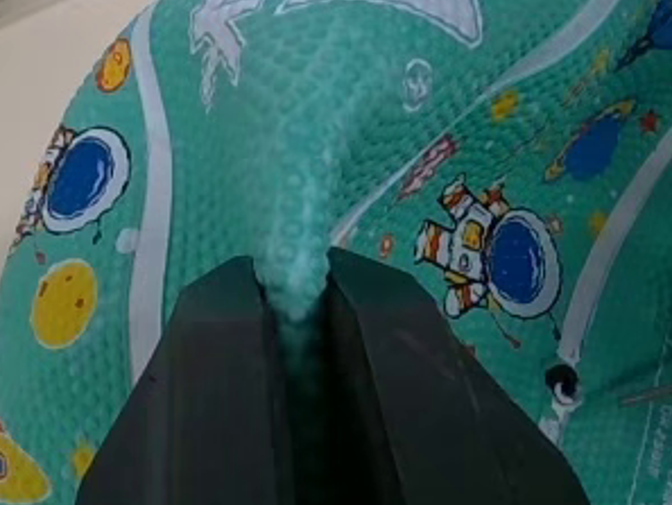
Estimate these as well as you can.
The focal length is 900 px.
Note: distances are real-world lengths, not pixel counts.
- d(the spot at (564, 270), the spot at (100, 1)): 29 cm
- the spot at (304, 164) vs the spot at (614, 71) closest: The spot at (304, 164)
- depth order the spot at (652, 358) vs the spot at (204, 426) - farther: The spot at (652, 358)
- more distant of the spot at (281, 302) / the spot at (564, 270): The spot at (564, 270)
